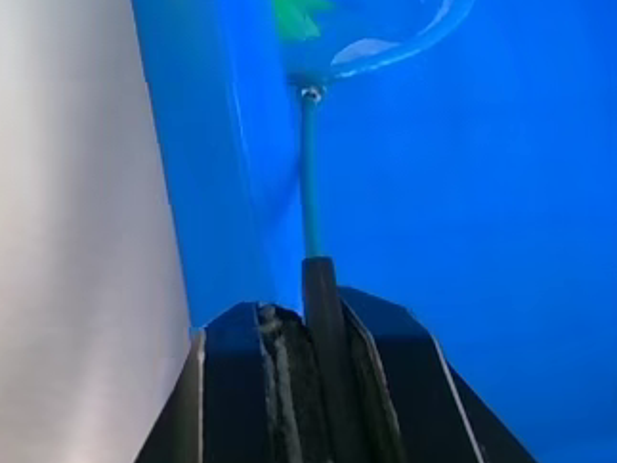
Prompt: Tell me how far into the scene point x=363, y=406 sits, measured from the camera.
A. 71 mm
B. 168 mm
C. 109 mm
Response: A

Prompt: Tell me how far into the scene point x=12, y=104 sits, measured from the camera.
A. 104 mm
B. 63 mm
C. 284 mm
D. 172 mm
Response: D

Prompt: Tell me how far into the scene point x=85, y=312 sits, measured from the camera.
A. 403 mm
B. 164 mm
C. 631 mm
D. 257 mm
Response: B

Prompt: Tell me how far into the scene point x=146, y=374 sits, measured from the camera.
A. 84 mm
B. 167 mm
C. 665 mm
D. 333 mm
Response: B

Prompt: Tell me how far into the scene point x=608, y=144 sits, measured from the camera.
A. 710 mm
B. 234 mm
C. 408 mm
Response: B

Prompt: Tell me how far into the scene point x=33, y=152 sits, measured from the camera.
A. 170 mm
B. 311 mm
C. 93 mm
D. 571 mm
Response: A

